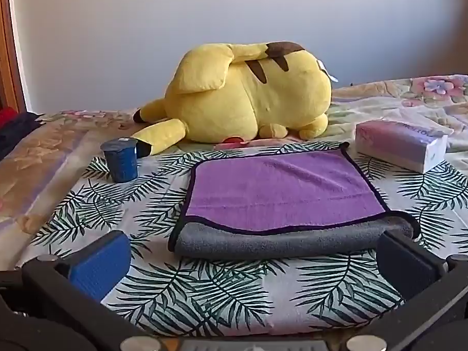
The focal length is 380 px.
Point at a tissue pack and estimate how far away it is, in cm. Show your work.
Position in the image: (402, 144)
Edge pixels: (394, 165), (404, 123)
Span in pixels = √((404 − 394)² + (165 − 123)²) = 43 px
Real span ≈ 7.6 cm
Depth = focal length × real span ÷ span in pixels = 380 × 7.6 ÷ 43 = 67.2 cm
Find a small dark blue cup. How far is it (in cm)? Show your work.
Position in the image: (122, 159)
Edge pixels: (120, 138), (124, 183)
Span in pixels = √((124 − 120)² + (183 − 138)²) = 45 px
Real span ≈ 8.0 cm
Depth = focal length × real span ÷ span in pixels = 380 × 8.0 ÷ 45 = 67.6 cm
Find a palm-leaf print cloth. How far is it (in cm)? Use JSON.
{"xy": [201, 283], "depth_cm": 39.8}
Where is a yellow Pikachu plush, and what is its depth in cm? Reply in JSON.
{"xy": [248, 98], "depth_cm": 85.2}
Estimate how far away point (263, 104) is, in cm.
85.9
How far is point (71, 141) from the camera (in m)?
0.86
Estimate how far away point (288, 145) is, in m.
0.77
